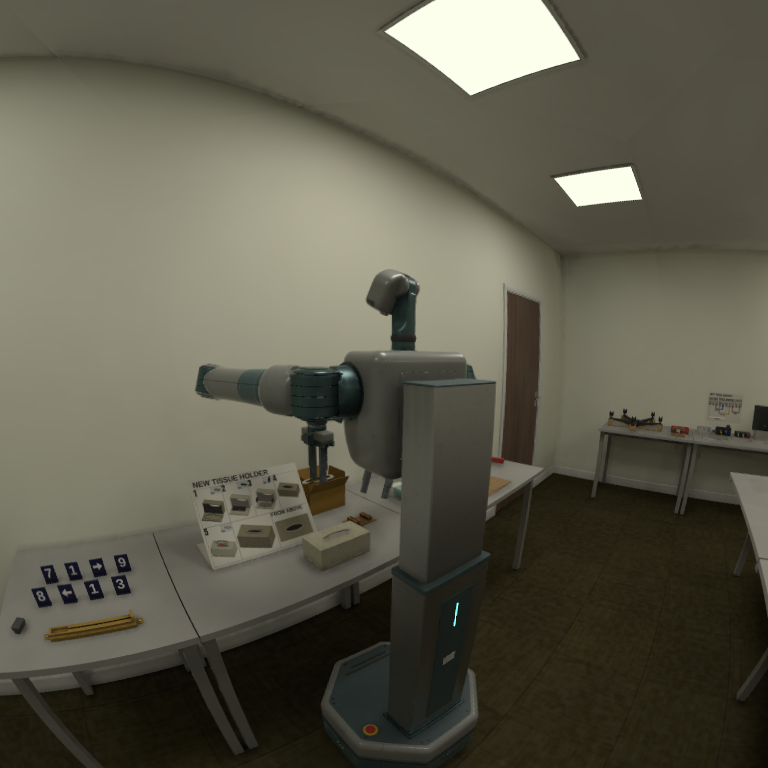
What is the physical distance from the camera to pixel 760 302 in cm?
214.7

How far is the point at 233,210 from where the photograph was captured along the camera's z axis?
128.0cm

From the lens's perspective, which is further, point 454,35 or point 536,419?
point 536,419

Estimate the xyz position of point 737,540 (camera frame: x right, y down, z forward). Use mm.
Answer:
(3011, 1333, 1777)

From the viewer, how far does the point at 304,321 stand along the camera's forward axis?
5.180 ft

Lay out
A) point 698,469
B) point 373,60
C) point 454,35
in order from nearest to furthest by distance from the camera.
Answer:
point 454,35 → point 373,60 → point 698,469

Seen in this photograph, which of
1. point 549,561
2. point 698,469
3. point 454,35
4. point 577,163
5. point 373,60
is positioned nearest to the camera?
point 454,35

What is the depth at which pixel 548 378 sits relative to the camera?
3684mm

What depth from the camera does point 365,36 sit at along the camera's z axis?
92.5 centimetres

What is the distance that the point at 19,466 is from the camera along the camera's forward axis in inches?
30.09

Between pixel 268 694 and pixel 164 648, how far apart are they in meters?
0.873

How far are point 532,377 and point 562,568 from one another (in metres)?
1.887

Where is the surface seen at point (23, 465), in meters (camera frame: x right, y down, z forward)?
(-1.257, 0.284, 0.776)

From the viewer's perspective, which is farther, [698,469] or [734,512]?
[698,469]

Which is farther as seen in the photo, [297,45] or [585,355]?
[585,355]

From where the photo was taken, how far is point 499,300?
278.8 cm

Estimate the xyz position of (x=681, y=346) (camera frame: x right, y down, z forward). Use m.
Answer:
(3.171, -0.400, 2.897)

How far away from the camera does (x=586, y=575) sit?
1.925 metres

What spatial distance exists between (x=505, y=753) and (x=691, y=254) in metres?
4.412

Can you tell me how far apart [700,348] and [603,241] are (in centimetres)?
156.1

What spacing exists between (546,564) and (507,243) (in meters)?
2.611

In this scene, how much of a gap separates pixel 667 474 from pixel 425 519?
3906 millimetres

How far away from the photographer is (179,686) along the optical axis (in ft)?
3.308
